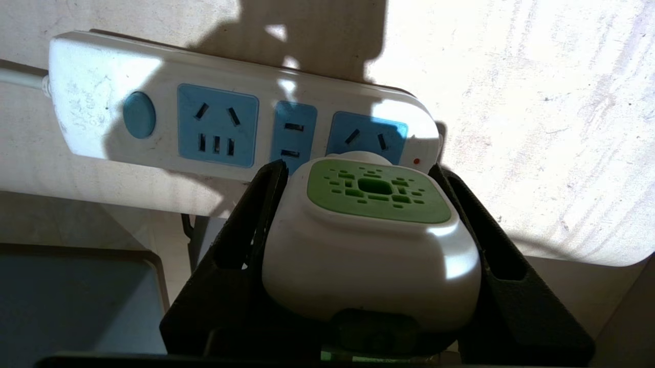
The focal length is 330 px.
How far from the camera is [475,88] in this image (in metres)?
0.141

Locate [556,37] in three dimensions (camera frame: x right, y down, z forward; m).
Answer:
(0.093, -0.059, 0.133)

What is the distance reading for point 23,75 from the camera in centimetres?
13.7

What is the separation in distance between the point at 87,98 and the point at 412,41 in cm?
13.0

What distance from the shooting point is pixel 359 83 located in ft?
0.450

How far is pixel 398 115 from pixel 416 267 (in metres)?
0.075

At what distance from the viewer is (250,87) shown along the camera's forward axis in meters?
0.127

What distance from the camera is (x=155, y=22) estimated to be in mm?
129

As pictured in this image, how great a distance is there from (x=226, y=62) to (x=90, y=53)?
0.049 m

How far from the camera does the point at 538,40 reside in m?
0.134

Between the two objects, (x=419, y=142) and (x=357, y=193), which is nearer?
(x=357, y=193)

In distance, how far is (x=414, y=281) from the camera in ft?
0.237

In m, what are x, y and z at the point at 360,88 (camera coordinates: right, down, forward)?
(0.013, -0.037, 0.133)

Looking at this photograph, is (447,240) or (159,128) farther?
(159,128)

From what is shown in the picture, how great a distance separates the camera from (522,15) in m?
0.131

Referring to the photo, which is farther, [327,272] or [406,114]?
[406,114]

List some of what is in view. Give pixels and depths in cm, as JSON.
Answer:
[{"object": "power strip", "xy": [102, 82], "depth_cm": 12.6}]

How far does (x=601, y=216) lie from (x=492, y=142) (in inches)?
2.92
